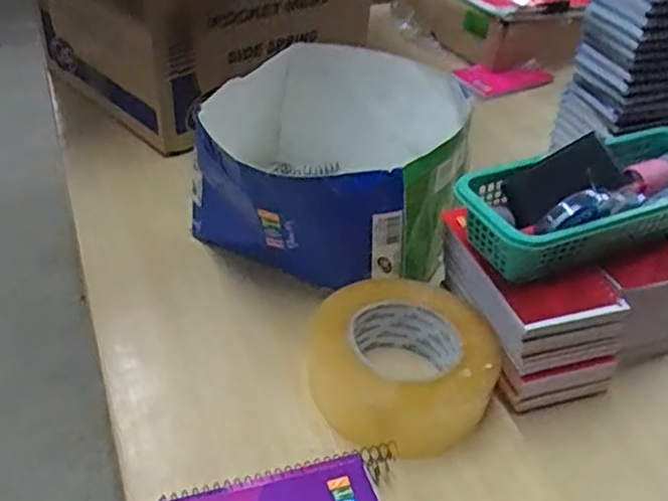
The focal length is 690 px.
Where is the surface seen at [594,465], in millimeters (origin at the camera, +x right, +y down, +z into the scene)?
(183, 151, 487)

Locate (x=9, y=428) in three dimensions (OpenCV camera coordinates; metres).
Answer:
(-0.764, 0.418, 1.631)

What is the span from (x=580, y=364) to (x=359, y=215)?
0.20 meters

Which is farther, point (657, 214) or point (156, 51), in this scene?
point (156, 51)

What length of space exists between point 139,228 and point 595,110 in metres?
0.55

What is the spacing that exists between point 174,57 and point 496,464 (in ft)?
1.69

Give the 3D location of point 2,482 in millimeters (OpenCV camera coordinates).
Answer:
(-715, 500, 1495)

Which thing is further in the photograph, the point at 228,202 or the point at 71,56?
the point at 71,56

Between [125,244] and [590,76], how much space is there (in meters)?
0.58

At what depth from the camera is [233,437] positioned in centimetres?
49.1

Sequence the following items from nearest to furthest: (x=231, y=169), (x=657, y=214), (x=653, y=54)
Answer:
1. (x=657, y=214)
2. (x=231, y=169)
3. (x=653, y=54)

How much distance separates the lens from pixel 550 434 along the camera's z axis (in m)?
0.50

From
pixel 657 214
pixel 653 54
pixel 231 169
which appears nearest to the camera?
pixel 657 214

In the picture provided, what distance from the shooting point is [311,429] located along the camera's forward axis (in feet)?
1.61

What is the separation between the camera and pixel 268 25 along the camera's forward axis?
78.4 centimetres

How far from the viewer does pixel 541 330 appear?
46.3cm

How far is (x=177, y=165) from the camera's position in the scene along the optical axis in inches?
31.29

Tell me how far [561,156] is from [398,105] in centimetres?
23.9

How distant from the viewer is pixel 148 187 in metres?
0.81

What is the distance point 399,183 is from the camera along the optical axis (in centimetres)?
52.0

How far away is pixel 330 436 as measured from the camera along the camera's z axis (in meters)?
0.48

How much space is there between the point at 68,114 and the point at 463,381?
0.60 meters

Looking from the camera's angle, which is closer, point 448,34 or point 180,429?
point 180,429
